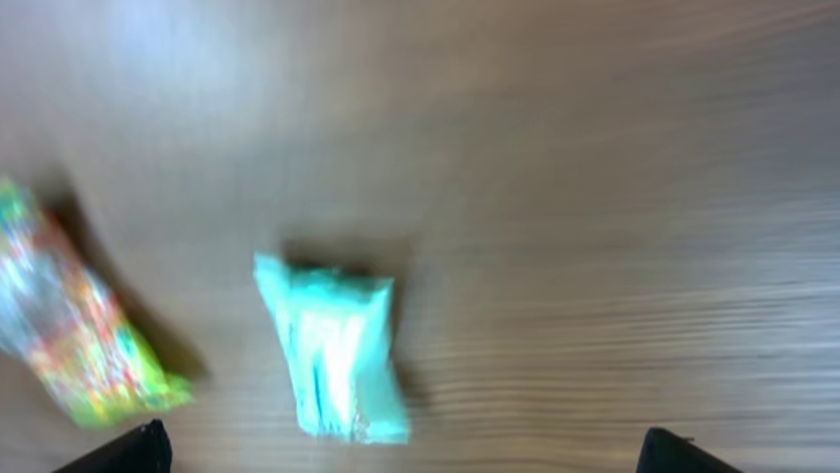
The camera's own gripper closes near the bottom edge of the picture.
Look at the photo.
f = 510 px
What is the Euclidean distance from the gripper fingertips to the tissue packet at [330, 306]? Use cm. around 21.3 cm
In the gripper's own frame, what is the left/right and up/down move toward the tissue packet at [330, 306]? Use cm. 4.5 cm left and 7.8 cm down
